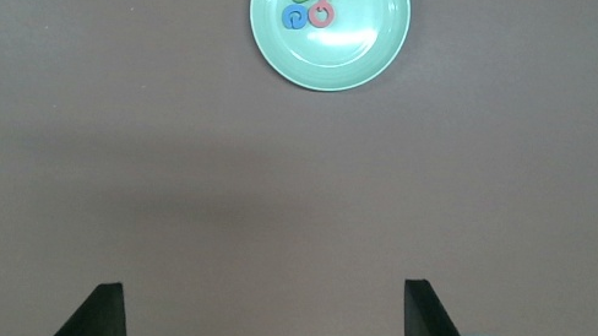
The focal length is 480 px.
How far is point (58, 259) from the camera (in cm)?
63.6
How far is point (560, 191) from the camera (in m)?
0.610
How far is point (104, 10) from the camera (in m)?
0.619
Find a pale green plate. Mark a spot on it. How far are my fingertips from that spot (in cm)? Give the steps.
Where the fingertips would meet: pixel (264, 288), depth: about 16.4 cm
Pale green plate: pixel (332, 47), depth: about 60.5 cm
Forward = object depth - fingertip depth = 60.5 - 16.4 = 44.1 cm
Right of the fingertips: about 5.8 cm
Down from the fingertips: about -14.7 cm
Total distance = sqrt(forward^2 + right^2 + down^2) = sqrt(44.1^2 + 5.8^2 + (-14.7)^2) = 46.8 cm
